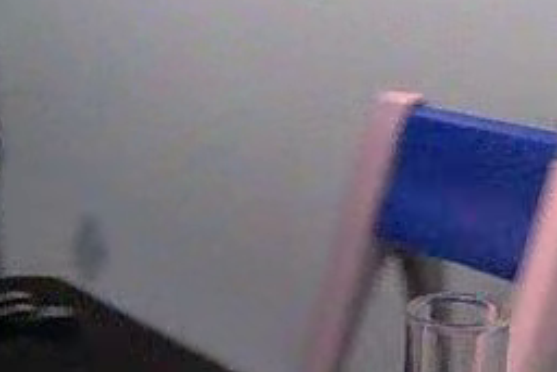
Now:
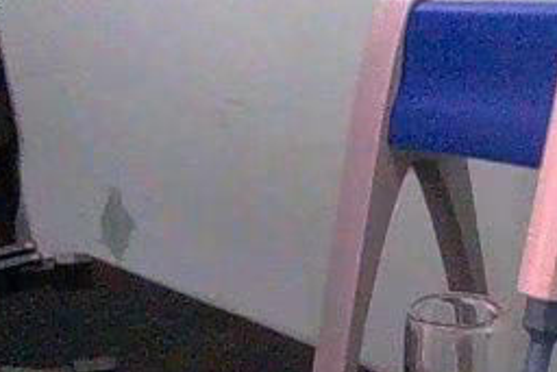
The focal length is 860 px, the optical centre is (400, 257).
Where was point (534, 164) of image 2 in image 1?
[508, 277]
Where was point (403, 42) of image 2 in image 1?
[398, 141]
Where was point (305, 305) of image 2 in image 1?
[280, 359]
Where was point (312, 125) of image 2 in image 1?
[295, 184]
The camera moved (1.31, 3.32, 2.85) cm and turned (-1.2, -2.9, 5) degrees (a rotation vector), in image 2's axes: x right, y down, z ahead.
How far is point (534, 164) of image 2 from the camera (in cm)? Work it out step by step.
Match in image 1: (508, 277)
Lens distortion: small
With the camera's turn undone = (508, 277) rotated by (1.2, 2.9, -5) degrees = (553, 248)
Parallax in y = 248 - 164 = 84 px
Pixels from centre = 248 - 257 = -9 px
Depth = (focal length * move down - pixels from centre * move ahead) / parallax = (860 * 3.32 - (-9) * 2.85) / 84 = (2855.2 - (-25.65)) / 84 = 2880.85 / 84 = 34.3 cm
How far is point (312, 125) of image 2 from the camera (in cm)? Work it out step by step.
Match in image 1: (295, 184)
Lens distortion: small
With the camera's turn undone = (295, 184) rotated by (1.2, 2.9, -5) degrees = (332, 174)
Parallax in y = 174 - 125 = 49 px
Pixels from centre = 174 - 257 = -83 px
Depth = (focal length * move down - pixels from centre * move ahead) / parallax = (860 * 3.32 - (-83) * 2.85) / 49 = (2855.2 - (-236.55)) / 49 = 3091.75 / 49 = 63.1 cm
